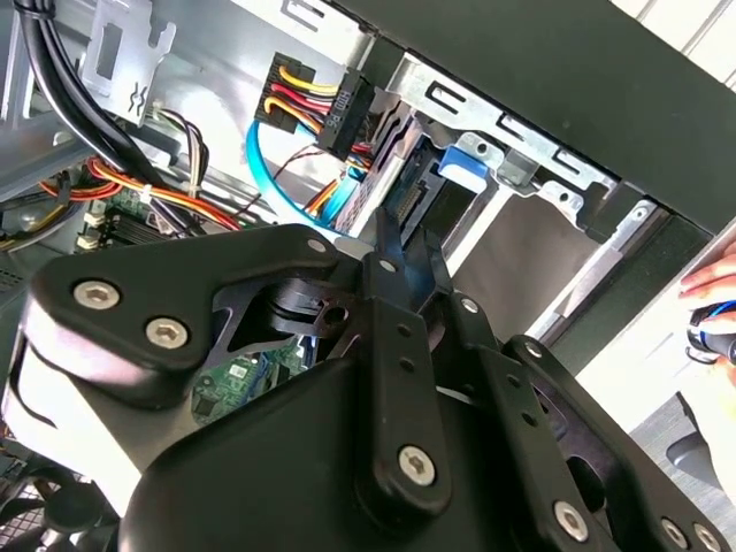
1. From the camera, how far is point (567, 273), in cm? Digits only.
17.8
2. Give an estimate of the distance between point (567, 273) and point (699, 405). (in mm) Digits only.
348
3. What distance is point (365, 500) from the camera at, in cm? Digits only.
6.3
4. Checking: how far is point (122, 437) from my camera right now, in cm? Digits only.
6.4
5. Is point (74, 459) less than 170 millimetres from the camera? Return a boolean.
true
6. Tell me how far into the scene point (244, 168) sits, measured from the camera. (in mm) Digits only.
320
